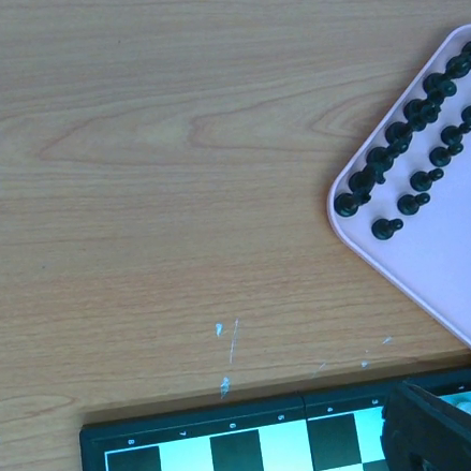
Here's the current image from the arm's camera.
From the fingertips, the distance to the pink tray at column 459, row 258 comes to 0.30 meters.
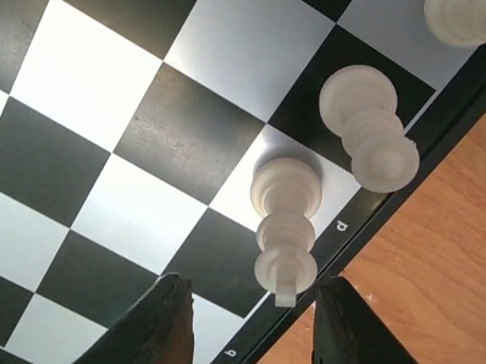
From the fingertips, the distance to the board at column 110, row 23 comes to 0.08 meters.
